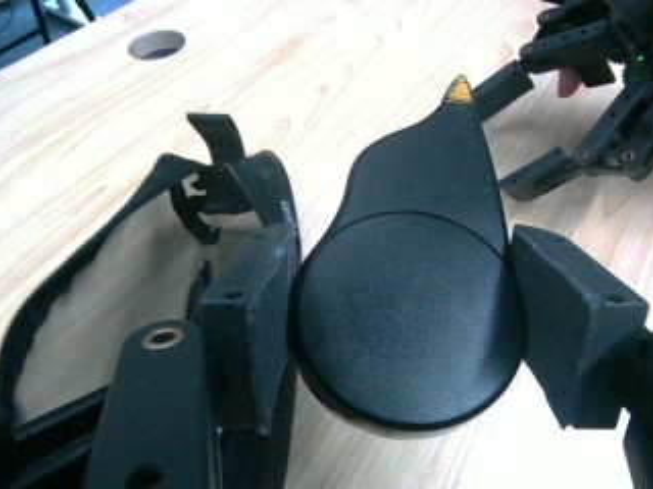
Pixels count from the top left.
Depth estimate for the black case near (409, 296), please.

~9.0cm

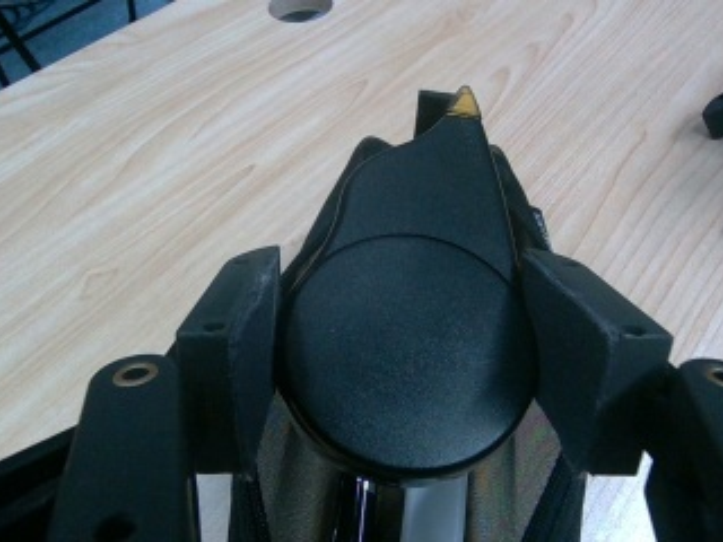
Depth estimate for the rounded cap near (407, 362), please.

~8.9cm

